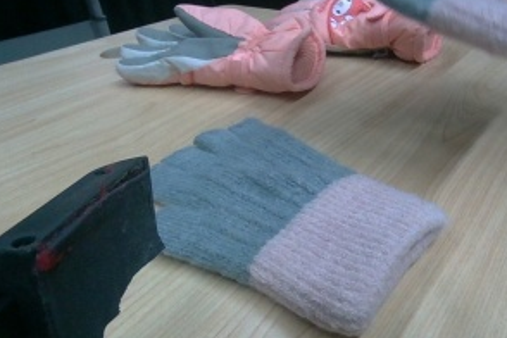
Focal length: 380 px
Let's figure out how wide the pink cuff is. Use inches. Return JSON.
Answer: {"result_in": 2.0}
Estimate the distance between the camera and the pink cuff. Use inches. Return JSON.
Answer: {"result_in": 5.9}
